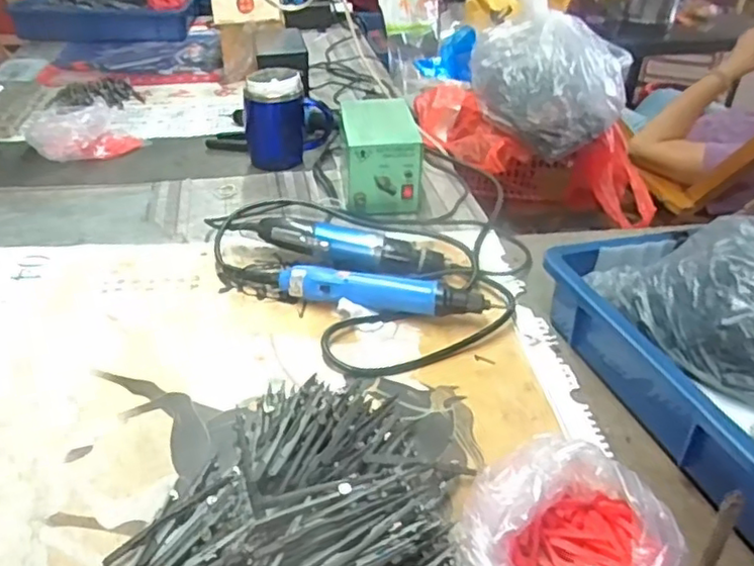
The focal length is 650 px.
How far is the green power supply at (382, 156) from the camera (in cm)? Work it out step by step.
Opposite edges: (382, 98), (382, 215)
Actual size parallel to the image plane ≈ 15.4 cm
Apparent size = 215 − 98 = 117 px
Depth = focal length × actual size / apparent size = 650 × 15.4 / 117 = 85.6 cm
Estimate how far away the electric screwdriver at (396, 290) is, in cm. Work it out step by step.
Opposite edges: (277, 279), (490, 306)
Actual size parallel to the image plane ≈ 21.8 cm
Apparent size = √((490 − 277)² + (306 − 279)²) = 215 px
Depth = focal length × actual size / apparent size = 650 × 21.8 / 215 = 65.9 cm
